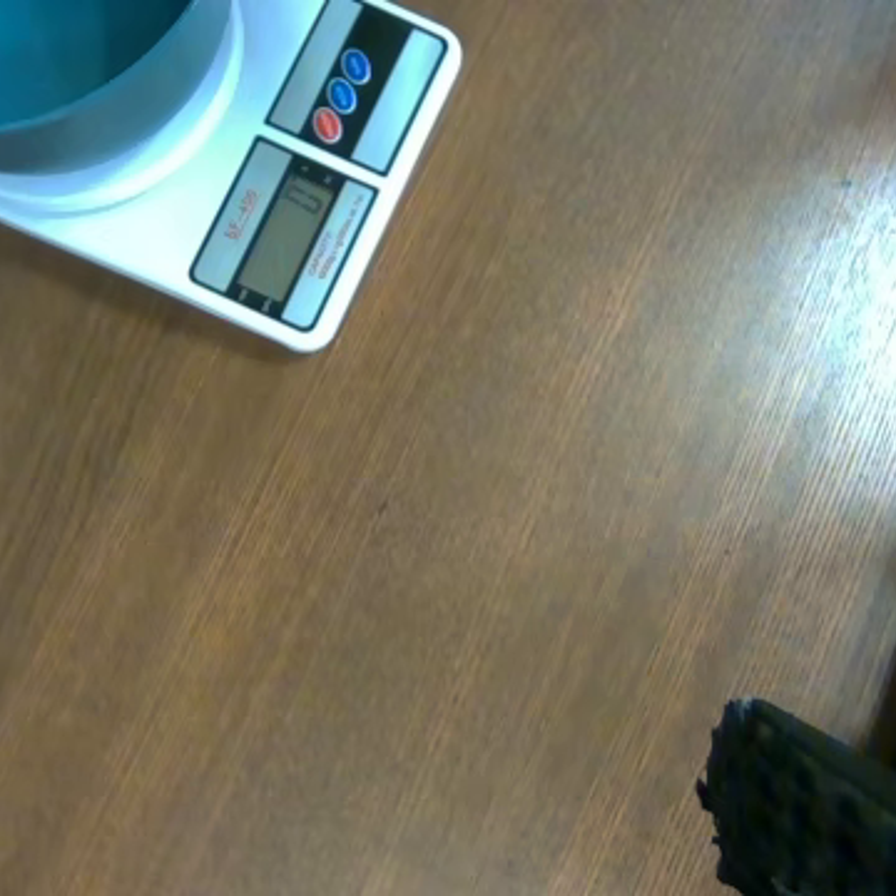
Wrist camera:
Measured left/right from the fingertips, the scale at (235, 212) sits 0.047 m left.
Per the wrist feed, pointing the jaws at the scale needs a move up.
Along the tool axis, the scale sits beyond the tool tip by 0.267 m.
